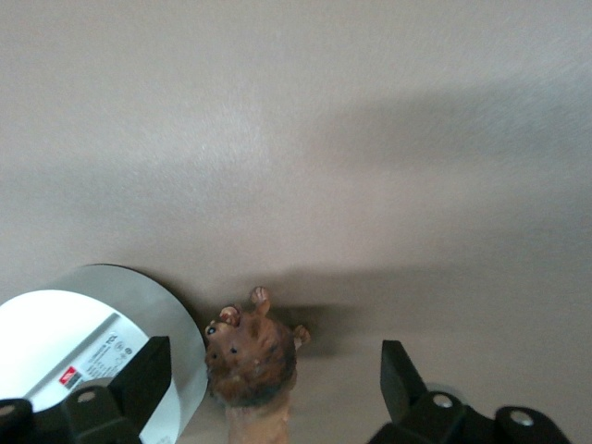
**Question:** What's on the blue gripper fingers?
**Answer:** They're black, with metal screws.

**Question:** Okay, the spot near column 251, row 355 versus the spot at pixel column 131, row 151: which one's closer to the camera?
**Answer:** the spot near column 251, row 355

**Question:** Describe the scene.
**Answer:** A white round object with a printed label and a small brown animal-like figurine are near the bottom of the view, on a plain beige-grey surface. Two black gripper fingers reach in from the bottom corners. The rest of the surface is empty, with soft shadows across it.

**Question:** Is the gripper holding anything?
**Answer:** No, nothing appears to be held between the gripper's fingers.

